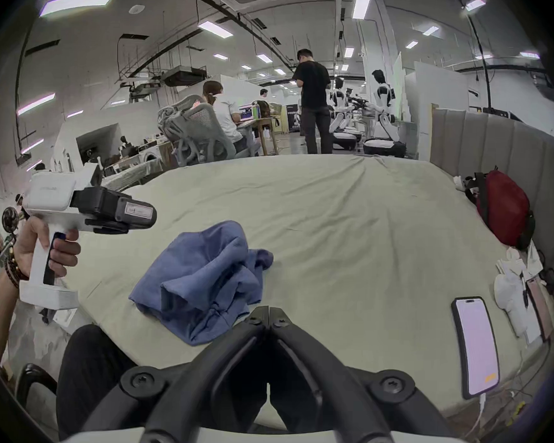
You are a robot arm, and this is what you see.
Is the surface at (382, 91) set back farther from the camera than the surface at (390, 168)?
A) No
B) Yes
B
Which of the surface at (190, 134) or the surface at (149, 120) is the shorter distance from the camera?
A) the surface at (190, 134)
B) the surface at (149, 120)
A
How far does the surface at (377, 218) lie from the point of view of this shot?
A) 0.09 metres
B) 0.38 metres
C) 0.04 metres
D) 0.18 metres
B
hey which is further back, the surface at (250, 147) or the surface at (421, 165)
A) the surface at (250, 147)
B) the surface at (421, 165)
A
